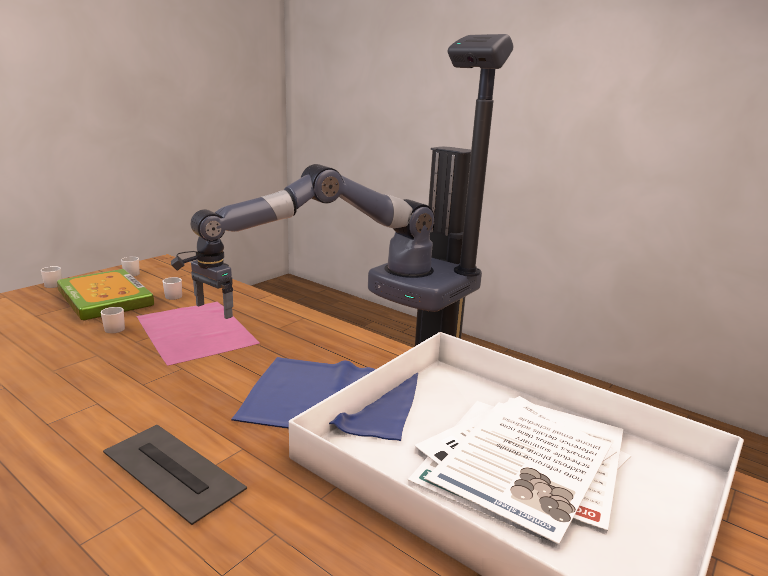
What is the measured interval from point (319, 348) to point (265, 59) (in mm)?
2728

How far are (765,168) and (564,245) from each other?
921 millimetres

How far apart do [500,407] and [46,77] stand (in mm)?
2678

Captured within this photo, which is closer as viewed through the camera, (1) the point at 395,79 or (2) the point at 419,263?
(2) the point at 419,263

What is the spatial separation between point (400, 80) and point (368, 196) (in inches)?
75.36

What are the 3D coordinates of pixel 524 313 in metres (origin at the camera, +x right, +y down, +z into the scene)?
(0.797, 0.145, 3.163)

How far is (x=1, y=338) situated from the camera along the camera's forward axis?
155.4cm

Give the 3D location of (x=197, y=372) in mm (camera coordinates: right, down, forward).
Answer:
(-478, 217, 1430)

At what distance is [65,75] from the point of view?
2.745 metres

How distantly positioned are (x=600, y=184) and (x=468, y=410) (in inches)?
72.28

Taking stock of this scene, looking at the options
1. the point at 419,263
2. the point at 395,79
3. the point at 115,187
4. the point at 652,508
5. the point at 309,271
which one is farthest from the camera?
the point at 309,271

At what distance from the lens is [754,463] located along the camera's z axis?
7.790ft

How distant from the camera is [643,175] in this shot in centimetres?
259.7

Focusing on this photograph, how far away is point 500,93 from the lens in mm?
2918

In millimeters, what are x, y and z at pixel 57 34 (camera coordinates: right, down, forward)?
(-1566, -1216, 2673)

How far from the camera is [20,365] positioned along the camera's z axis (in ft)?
4.668

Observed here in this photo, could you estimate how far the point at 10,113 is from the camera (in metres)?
2.603

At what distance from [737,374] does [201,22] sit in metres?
3.384

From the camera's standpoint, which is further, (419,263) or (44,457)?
(419,263)

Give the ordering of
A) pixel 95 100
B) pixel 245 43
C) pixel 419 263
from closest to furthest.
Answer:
pixel 419 263 < pixel 95 100 < pixel 245 43

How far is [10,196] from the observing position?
268.9 centimetres

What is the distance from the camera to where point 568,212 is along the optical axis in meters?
2.859
